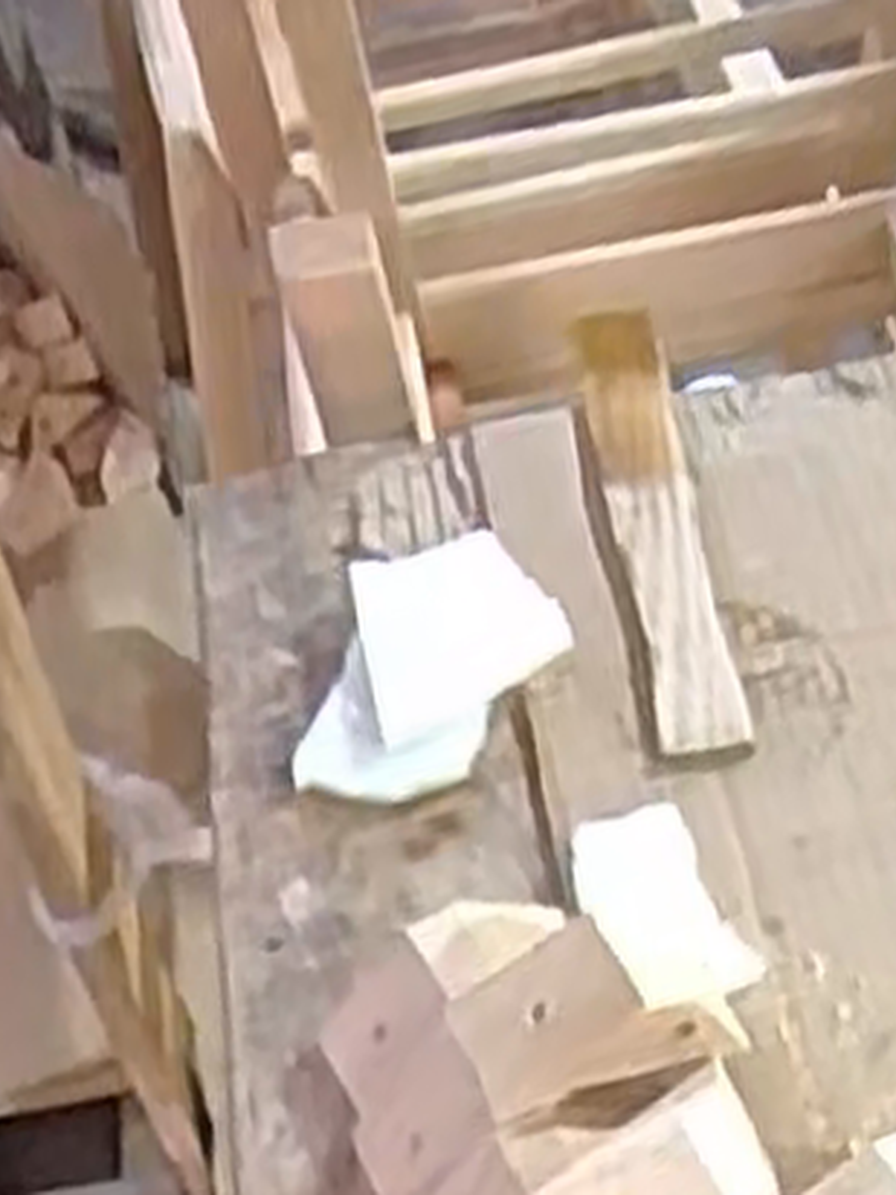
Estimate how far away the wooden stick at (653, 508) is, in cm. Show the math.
Edge pixels: (610, 312), (710, 754)
True size ~ 16.2 cm
Size in the image = sqrt((710 - 610)**2 + (754 - 312)**2) = 453 px
Focal length ~ 2100 px
Distance from the camera = focal length * true size / size in the image = 2100 * 16.2 / 453 = 75.1 cm
